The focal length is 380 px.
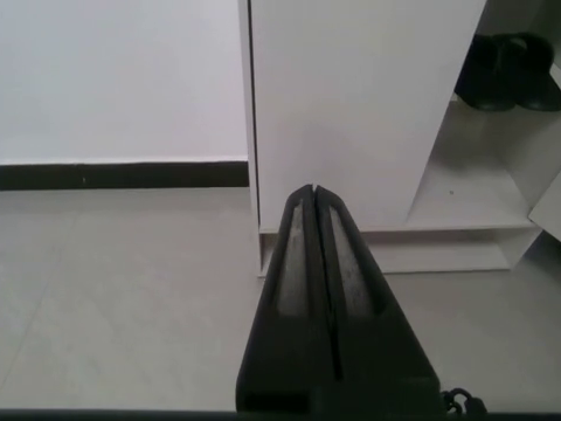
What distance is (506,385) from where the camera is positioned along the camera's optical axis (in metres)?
0.522

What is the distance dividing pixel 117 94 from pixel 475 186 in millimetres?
596

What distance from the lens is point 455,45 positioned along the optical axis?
35.9cm

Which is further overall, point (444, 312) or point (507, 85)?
point (444, 312)

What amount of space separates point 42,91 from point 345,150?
50.1cm

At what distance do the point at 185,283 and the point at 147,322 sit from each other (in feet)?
0.267

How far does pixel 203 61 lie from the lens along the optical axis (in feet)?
1.925

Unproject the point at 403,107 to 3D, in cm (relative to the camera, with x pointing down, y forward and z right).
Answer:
(-11.0, 40.5, 13.1)

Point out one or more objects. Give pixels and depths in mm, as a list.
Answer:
- tiled floor [85, 305]: 582 mm

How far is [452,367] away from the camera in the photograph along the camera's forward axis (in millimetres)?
536

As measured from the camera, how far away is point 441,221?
0.559 m

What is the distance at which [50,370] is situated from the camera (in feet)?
1.693

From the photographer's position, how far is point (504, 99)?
17.12 inches

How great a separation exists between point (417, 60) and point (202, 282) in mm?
446

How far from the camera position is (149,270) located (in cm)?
62.6

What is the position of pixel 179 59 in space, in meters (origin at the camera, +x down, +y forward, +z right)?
(-0.233, 0.584, -0.157)

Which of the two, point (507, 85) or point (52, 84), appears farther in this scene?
point (52, 84)

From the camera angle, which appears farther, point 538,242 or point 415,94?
point 538,242
